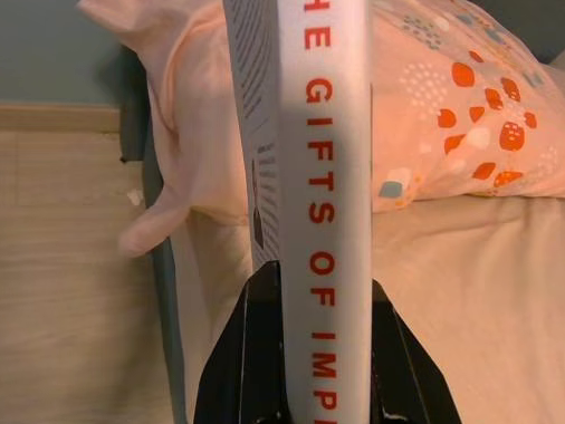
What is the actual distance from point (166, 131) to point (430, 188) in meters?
0.31

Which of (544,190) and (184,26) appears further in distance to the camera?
(544,190)

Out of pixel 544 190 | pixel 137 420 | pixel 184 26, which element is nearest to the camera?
pixel 184 26

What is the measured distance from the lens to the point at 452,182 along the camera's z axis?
52.3 centimetres

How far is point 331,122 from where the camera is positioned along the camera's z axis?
0.06m

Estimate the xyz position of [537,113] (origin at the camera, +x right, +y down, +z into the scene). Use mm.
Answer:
(315, -122, 571)

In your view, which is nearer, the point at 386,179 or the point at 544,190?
the point at 386,179

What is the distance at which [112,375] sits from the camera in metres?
0.80

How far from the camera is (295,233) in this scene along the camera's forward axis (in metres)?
0.06

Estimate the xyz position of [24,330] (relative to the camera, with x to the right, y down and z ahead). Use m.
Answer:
(-0.466, 0.215, 0.803)

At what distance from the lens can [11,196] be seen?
861 mm

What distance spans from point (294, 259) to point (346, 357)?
15mm

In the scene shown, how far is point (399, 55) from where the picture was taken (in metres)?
0.48

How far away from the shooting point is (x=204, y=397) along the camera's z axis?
65 mm

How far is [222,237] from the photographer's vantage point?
0.47 meters

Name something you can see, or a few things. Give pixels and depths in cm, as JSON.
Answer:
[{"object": "white book", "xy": [319, 123], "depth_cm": 6.2}]

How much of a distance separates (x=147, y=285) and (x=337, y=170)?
2.852 ft

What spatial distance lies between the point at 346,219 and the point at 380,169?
41.8cm
